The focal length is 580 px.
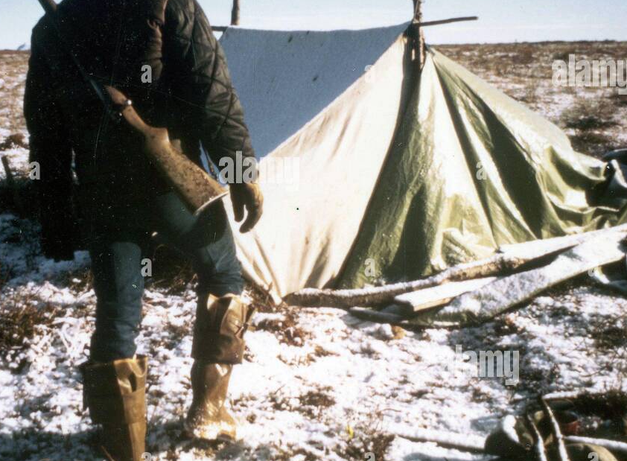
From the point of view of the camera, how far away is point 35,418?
280cm

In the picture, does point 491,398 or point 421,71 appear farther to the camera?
point 421,71

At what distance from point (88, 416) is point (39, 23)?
73.6 inches

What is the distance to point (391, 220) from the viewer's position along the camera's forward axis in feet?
14.6

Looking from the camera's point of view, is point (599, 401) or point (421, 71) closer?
point (599, 401)

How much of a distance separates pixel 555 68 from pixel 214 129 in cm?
1577

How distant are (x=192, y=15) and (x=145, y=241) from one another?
0.88 metres

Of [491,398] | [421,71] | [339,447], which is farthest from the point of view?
[421,71]

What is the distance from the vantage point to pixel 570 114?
10489 millimetres

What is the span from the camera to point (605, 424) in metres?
2.96

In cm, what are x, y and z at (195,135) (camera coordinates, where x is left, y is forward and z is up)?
(46, 221, 37)

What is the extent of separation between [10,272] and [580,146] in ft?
24.3

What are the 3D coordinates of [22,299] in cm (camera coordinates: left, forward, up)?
(209, 399, -50)

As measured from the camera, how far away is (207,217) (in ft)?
7.40

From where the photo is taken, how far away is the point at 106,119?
6.64 ft

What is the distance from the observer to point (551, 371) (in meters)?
3.46

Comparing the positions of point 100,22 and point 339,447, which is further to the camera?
point 339,447

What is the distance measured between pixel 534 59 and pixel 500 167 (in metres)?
14.8

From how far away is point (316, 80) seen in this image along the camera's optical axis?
4892 millimetres

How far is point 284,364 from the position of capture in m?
3.41

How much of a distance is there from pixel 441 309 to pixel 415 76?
189cm

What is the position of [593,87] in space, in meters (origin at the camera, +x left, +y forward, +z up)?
(-6.38, 13.80, 3.30)

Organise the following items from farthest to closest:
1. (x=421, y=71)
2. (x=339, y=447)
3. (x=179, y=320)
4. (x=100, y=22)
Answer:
(x=421, y=71) > (x=179, y=320) > (x=339, y=447) > (x=100, y=22)
